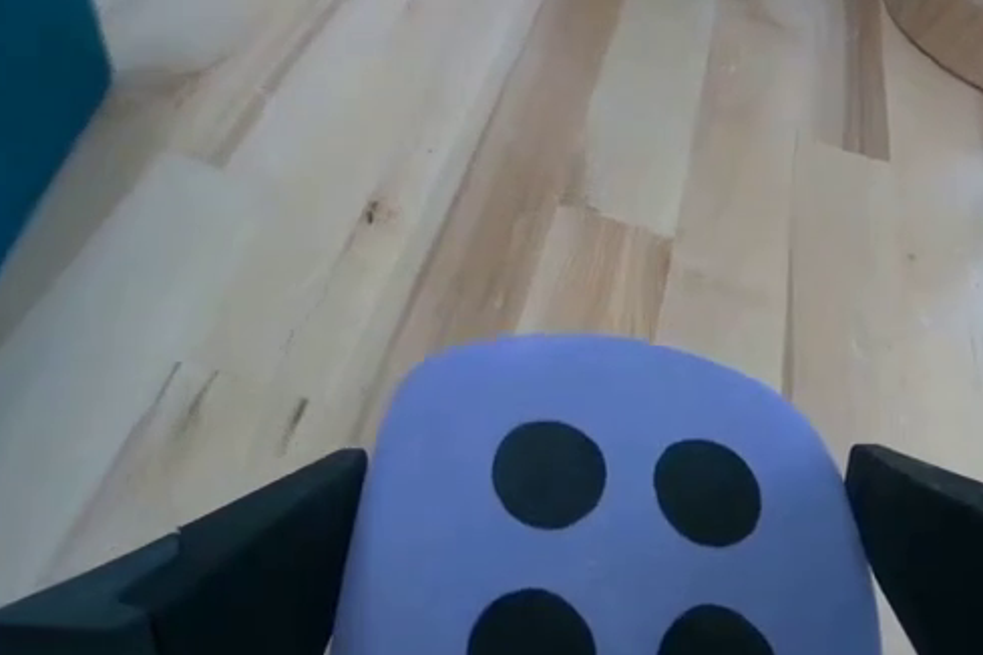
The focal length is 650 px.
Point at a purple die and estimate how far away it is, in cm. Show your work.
Location: (608, 563)
Edge pixels: (356, 525), (853, 525)
Size in pixels = 853 − 356 = 497 px
Physical size ≈ 7.5 cm
Distance from the camera = focal length × physical size ÷ size in pixels = 650 × 7.5 ÷ 497 = 9.8 cm
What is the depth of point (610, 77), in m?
0.275
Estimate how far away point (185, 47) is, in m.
0.243
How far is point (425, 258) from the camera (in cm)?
21.3
